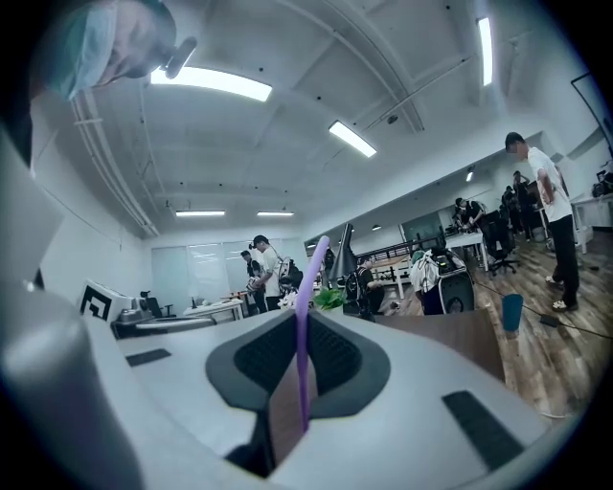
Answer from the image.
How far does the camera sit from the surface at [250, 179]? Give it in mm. The camera is 3684 millimeters from the surface at [250, 179].
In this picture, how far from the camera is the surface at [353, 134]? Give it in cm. Its depth is about 182.3 centimeters.
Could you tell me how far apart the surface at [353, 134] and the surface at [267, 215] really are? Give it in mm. Around 4092 millimeters.
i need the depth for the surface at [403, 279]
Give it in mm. It's 3203 millimeters away.
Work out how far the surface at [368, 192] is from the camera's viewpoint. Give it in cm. It's about 367.0 centimeters away.
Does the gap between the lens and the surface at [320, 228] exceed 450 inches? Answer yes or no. No
